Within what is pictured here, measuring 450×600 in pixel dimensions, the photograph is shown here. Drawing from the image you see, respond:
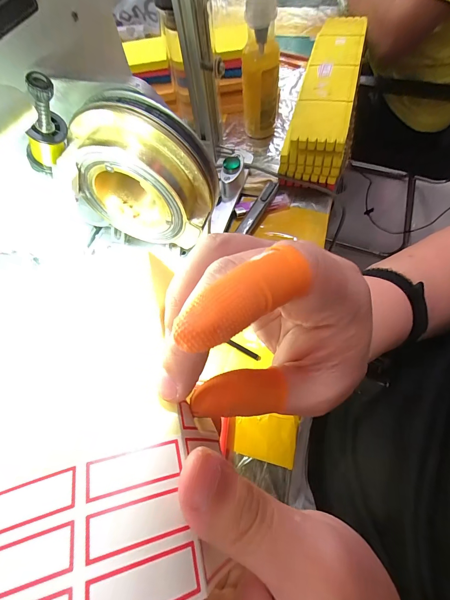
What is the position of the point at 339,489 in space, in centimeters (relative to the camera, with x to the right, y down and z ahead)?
(10.6, 17.6, 26.7)

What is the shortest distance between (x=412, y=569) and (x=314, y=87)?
21.73 inches

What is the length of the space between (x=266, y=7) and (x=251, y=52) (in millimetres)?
48

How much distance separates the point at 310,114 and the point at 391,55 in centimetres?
48.4

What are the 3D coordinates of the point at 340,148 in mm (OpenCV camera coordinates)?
(145, -191, 362)

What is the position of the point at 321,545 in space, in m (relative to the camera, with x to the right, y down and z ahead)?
(0.032, 0.083, 0.097)

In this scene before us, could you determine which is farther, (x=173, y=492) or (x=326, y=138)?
(x=326, y=138)

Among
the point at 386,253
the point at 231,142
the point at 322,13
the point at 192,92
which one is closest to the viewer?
the point at 192,92

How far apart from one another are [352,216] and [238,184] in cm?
101.1

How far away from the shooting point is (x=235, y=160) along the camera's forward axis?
386 millimetres

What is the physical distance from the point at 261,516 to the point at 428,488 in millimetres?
247

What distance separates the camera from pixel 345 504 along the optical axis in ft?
0.851

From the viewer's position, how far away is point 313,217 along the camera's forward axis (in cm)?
39.9

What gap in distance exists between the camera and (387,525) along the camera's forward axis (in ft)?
0.799

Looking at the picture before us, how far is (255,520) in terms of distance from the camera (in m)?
0.093

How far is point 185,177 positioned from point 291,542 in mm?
217

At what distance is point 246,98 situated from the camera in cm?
44.5

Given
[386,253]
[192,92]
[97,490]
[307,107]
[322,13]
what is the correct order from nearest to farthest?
1. [97,490]
2. [192,92]
3. [307,107]
4. [322,13]
5. [386,253]

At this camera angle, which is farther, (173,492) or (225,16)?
(225,16)

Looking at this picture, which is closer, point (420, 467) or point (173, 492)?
point (173, 492)

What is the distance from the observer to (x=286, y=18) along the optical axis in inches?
29.27

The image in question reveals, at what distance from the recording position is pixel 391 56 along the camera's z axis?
0.658m

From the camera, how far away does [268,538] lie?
3.62 inches
